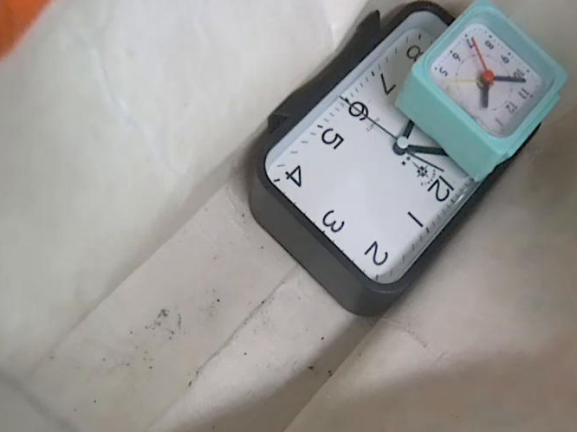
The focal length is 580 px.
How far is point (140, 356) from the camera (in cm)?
28.6
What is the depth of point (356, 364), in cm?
28.9
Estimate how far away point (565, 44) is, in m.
0.289
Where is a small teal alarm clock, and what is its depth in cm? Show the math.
Location: (482, 86)
Endpoints: (434, 140), (529, 38)
Apparent span = sqrt((529 - 434)**2 + (140 - 38)**2) = 139 px
Real span ~ 6.4 cm
Distance from the camera = focal length * real span / apparent span = 580 * 6.4 / 139 = 26.7 cm
